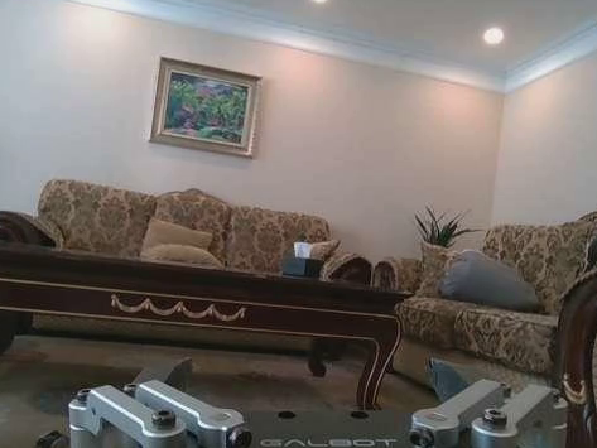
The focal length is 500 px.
Work out how far the spot at pixel (x=47, y=133) is from the camera's viewpoint.

About 3.62 m

Please tell me the depth of the spot at pixel (x=314, y=95) as seen from the camera.

About 4.15 m

Find the depth of the spot at pixel (x=34, y=269).

About 1.57 m

Can you measure the spot at pixel (x=487, y=148) to the spot at pixel (x=34, y=269)?

About 4.01 m

